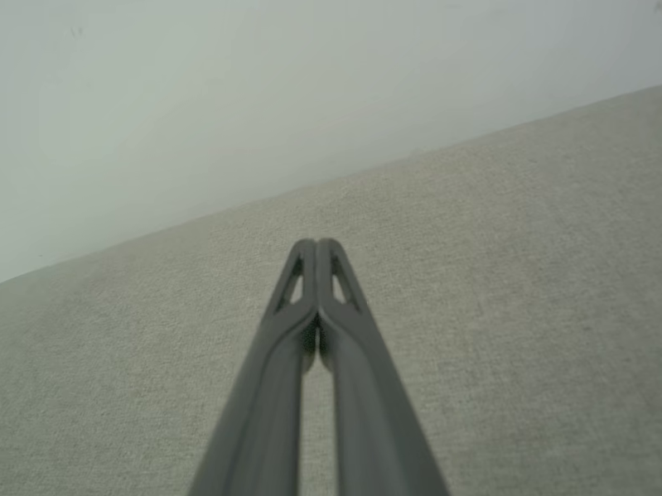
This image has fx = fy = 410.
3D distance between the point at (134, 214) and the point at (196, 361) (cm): 54.0
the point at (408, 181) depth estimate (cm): 38.4
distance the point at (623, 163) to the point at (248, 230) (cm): 31.8
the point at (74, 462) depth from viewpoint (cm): 24.7
